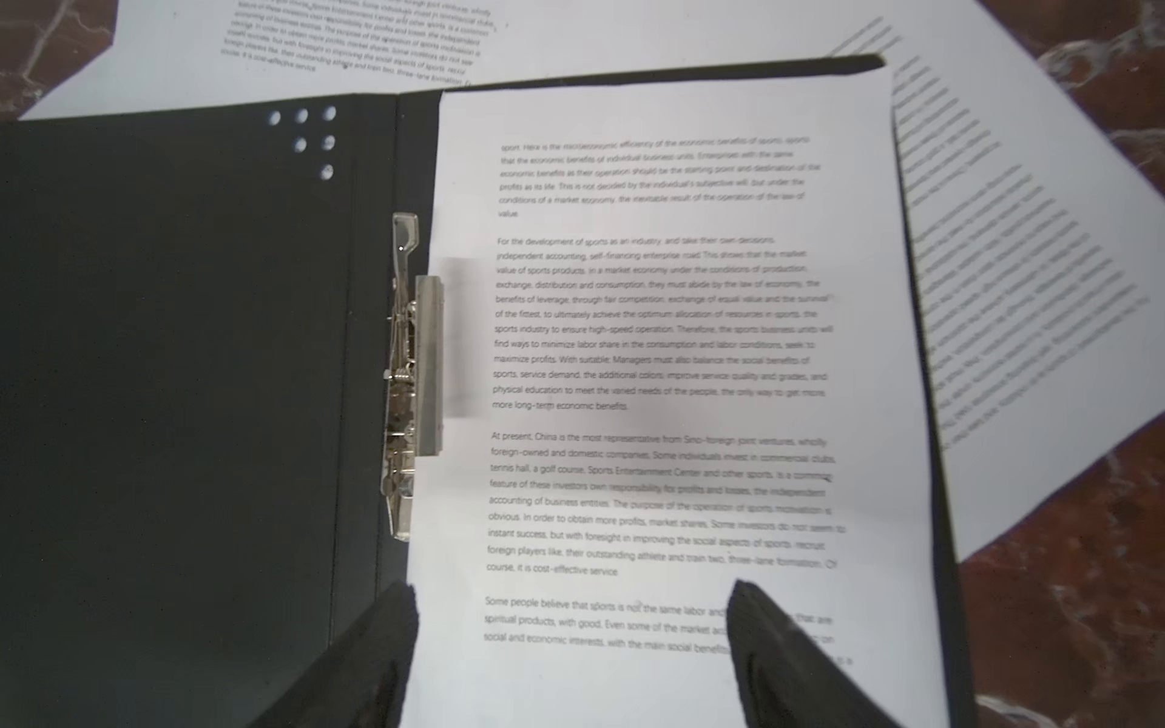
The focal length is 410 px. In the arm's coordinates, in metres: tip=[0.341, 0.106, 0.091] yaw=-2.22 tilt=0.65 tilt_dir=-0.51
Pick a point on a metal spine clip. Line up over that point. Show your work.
Metal spine clip: pixel (416, 372)
Where the gripper would land: (583, 530)
Error right in the picture ≈ -0.072 m
Error up in the picture ≈ 0.063 m
Picture right, in the arm's axes = (cos(yaw), sin(yaw)) = (cos(-2.22), sin(-2.22)) = (-0.605, -0.797)
Picture up, in the arm's axes = (-sin(yaw), cos(yaw)) = (0.797, -0.605)
Move = error right × picture right + error up × picture up = -0.072 × (-0.605, -0.797) + 0.063 × (0.797, -0.605) = (0.094, 0.019) m
New position = tip + move = (0.341, 0.106) + (0.094, 0.019) = (0.435, 0.125) m
Distance to move = √(0.094² + 0.019²) = 0.096 m
Already lined up (within 0.02 m)? 0.096 ≥ 0.02, so no
